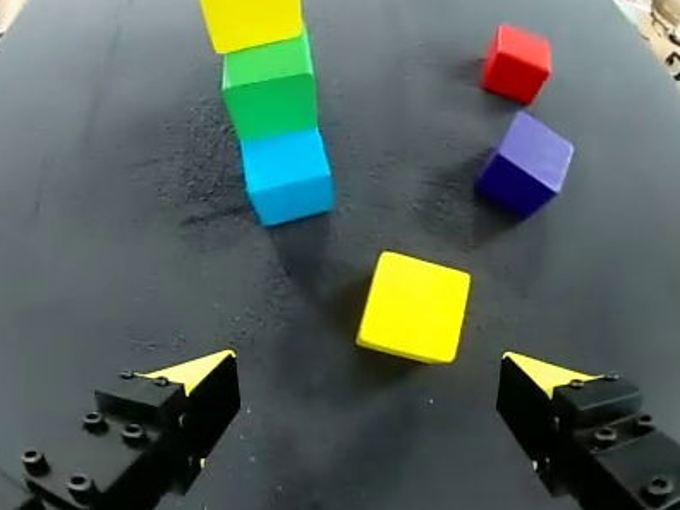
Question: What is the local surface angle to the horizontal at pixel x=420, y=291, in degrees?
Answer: 3 deg

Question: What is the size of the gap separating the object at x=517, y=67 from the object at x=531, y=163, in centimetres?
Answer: 4 cm

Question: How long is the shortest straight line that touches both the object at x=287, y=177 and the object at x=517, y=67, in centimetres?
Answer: 10 cm

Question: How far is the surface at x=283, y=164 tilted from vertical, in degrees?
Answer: 83 deg

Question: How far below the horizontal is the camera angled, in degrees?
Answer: 73 deg

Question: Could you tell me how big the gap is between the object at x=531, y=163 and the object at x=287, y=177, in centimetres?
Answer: 6 cm

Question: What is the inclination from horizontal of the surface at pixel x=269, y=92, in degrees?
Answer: 85 deg

